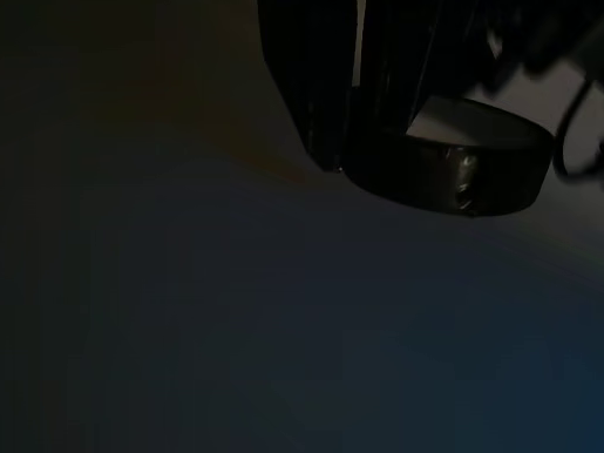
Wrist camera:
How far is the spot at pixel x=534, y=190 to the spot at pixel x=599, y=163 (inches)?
Roughly 5.7 in
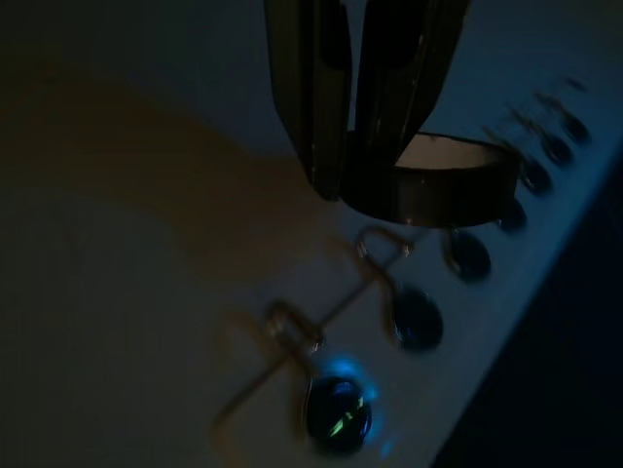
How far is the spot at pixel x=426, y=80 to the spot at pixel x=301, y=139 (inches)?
Roughly 1.1 in
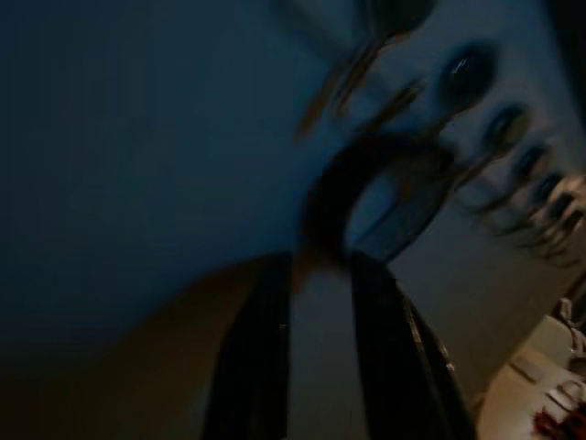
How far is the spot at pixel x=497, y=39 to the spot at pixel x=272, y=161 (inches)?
Roughly 3.5 in
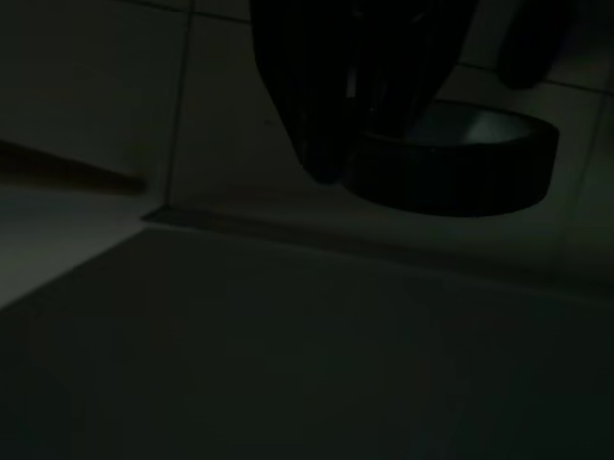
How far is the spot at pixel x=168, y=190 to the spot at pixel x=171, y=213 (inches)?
Roughly 1.4 in
